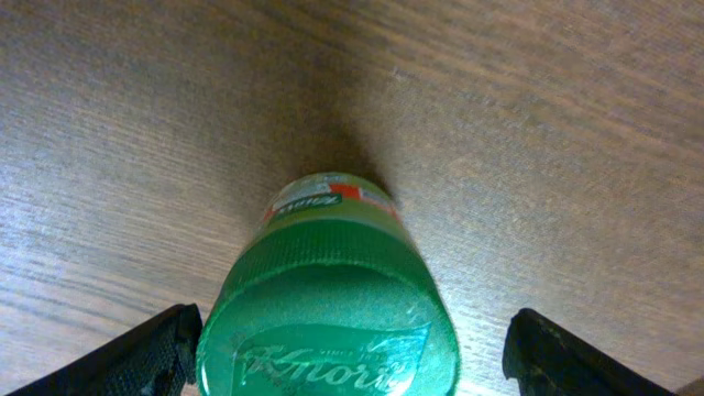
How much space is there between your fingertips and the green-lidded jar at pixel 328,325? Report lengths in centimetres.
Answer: 1.1 centimetres.
